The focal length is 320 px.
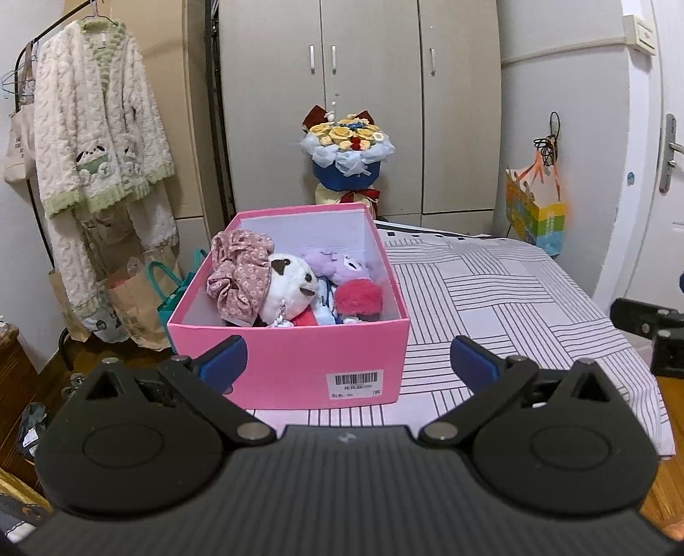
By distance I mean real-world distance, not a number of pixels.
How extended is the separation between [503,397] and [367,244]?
0.423 m

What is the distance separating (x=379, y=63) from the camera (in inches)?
37.34

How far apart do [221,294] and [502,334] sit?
0.354 m

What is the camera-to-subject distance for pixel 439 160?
3.731ft

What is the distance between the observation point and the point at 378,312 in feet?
1.317

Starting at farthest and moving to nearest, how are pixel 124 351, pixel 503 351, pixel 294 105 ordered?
pixel 124 351, pixel 294 105, pixel 503 351

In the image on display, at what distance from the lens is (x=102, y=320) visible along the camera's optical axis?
39.42 inches

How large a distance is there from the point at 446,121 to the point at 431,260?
0.767 m

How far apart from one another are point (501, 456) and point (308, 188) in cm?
113.6

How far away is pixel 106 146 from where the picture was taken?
2.378ft

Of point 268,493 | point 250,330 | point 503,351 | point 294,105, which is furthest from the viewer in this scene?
point 294,105

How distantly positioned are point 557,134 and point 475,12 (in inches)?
23.25

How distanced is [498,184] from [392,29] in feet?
2.478

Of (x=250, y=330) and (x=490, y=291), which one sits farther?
(x=490, y=291)

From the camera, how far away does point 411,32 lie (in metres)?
0.900

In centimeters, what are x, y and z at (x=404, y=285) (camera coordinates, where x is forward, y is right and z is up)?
(49.5, 9.4, -3.4)

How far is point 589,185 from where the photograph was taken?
673 mm

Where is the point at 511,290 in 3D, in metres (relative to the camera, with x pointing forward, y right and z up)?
(0.464, 0.269, -0.043)

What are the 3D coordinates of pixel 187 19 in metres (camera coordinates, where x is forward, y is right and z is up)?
(0.855, -0.612, 0.953)

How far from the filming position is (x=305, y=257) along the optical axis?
0.440 m

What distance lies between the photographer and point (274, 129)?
101.4cm

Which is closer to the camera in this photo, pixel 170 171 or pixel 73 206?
pixel 73 206

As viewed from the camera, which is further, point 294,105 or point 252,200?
point 252,200
